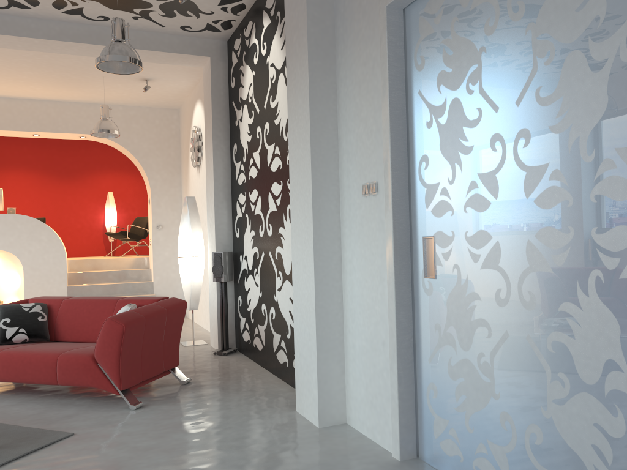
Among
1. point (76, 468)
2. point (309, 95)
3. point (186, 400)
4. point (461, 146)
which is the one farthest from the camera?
point (186, 400)

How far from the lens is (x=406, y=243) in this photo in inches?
117

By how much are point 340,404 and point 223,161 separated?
3.44 metres

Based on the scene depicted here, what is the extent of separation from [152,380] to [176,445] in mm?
1250

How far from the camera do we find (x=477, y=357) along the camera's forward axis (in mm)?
2496

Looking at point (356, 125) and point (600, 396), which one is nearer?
point (600, 396)

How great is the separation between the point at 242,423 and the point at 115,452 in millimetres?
818

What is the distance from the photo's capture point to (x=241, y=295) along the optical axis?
5.87 m

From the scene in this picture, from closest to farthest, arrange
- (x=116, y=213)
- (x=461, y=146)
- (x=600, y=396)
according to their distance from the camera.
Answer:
(x=600, y=396), (x=461, y=146), (x=116, y=213)

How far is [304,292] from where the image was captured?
366 centimetres

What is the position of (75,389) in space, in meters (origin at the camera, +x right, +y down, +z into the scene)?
(-2.02, 1.31, 4.61)

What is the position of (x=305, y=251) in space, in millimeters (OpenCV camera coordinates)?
(-55, 108, 3629)

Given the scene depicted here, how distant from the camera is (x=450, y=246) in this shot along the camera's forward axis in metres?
2.66

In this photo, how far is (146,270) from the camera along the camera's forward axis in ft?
30.1

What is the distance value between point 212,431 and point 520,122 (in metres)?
2.60

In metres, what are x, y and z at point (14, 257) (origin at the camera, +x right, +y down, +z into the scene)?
(-4.73, 0.35, 8.60)

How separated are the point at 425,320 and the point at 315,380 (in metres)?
0.99

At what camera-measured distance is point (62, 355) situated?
416 cm

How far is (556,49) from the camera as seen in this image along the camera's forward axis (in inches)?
80.6

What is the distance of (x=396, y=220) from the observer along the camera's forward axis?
2.95 metres

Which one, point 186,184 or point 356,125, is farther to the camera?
point 186,184

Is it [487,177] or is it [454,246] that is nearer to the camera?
[487,177]

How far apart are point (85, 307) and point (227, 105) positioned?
2.70 metres
